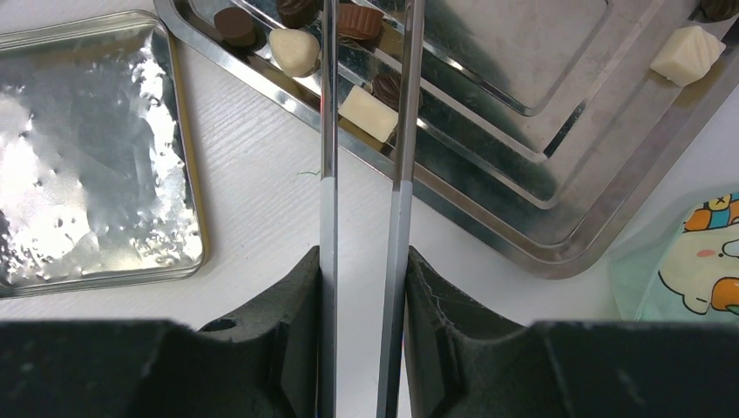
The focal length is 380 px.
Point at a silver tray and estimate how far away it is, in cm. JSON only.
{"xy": [101, 228], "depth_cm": 27.4}
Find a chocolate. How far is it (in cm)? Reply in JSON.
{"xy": [232, 19], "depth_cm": 24.0}
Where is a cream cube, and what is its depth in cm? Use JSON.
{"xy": [688, 54], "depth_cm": 22.5}
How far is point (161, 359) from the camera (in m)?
0.032
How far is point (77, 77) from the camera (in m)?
0.264
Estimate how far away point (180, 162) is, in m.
0.264
